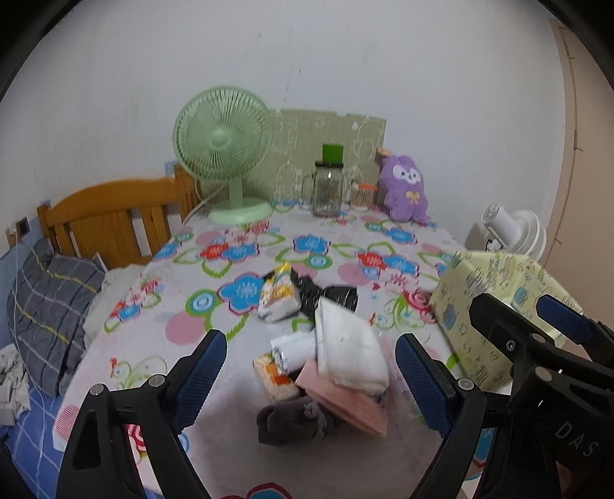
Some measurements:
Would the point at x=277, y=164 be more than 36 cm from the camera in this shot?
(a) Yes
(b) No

(a) Yes

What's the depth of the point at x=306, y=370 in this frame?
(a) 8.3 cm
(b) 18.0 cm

(b) 18.0 cm

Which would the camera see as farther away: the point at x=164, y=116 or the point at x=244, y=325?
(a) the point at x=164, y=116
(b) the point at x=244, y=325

(a) the point at x=164, y=116

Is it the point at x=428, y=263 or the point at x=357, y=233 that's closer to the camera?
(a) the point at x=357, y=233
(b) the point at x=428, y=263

(b) the point at x=428, y=263

